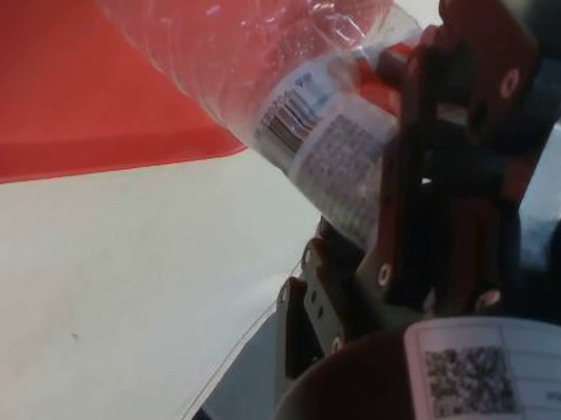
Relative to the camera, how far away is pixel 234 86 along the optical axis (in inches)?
8.93

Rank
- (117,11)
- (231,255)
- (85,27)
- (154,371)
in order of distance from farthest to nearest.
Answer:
(154,371)
(231,255)
(85,27)
(117,11)

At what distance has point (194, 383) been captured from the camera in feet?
2.476

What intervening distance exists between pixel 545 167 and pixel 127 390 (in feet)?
1.774

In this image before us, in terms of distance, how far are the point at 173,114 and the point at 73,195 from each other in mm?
63

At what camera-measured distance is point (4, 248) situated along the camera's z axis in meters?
0.381

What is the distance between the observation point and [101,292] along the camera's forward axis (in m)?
0.486

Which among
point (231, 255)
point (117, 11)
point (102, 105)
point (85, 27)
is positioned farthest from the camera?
point (231, 255)

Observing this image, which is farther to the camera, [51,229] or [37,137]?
[51,229]

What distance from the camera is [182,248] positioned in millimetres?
528

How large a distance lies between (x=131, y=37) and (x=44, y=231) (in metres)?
0.158

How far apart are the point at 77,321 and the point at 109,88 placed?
0.619 ft

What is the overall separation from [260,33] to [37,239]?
210 mm

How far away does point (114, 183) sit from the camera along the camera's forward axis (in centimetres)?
41.3

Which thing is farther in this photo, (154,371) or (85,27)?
(154,371)

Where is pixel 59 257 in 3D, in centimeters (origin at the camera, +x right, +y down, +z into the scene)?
(-11.6, 2.5, 42.2)

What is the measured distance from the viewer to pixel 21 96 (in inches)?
12.39

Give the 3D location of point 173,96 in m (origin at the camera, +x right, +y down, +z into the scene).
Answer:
(-0.052, -0.055, 0.393)

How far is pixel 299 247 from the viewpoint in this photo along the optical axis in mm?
706

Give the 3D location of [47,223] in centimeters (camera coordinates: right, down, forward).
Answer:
(-11.3, 0.6, 39.2)

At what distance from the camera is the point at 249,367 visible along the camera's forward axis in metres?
1.482

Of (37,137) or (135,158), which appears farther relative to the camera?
(135,158)

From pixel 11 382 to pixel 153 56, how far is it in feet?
0.957
